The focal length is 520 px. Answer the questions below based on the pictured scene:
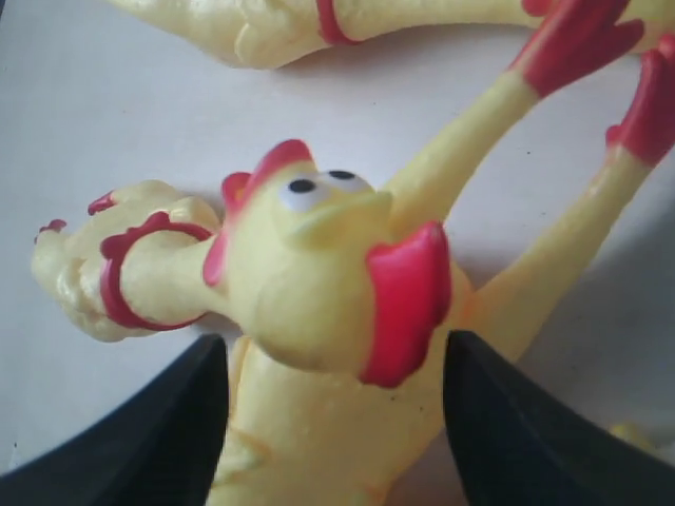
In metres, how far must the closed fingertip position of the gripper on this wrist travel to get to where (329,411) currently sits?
0.05

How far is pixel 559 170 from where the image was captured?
0.662ft

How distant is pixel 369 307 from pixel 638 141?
8.1 centimetres

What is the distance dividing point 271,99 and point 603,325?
0.22 m

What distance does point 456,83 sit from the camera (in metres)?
0.24

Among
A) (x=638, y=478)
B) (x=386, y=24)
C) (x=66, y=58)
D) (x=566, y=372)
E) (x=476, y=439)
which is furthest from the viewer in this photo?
(x=66, y=58)

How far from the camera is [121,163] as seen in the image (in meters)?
0.42

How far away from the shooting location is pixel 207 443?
0.10 m

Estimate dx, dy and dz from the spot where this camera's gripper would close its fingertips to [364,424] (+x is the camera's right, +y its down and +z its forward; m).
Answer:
(0.010, 0.031, 0.050)

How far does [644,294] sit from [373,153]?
0.438 feet

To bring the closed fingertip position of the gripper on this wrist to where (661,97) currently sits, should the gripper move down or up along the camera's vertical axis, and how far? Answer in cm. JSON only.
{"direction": "up", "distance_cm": 6.6}

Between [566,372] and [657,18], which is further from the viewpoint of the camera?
[566,372]

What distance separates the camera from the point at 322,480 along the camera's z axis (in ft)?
0.58

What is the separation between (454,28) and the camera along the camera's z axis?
0.24m

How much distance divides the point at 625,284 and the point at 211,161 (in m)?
0.25

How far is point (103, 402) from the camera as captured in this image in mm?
380

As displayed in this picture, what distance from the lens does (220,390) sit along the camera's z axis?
0.11 metres

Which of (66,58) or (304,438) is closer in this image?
(304,438)

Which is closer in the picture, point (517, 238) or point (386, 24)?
point (517, 238)

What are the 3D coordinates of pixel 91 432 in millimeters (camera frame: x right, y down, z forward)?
(-36, 30, 78)

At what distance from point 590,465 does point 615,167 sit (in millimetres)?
91

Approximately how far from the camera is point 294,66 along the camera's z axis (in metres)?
0.31

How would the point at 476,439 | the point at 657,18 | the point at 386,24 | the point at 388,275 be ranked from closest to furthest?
the point at 476,439
the point at 388,275
the point at 657,18
the point at 386,24

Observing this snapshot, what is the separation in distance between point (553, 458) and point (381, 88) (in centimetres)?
22.0

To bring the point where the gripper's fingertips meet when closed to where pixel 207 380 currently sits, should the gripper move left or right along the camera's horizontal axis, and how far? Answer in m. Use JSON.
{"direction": "left", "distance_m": 0.024}

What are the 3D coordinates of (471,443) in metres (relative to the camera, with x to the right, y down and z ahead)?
(0.026, 0.040, 0.099)

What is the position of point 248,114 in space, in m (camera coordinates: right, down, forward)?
(-0.055, -0.074, 0.329)
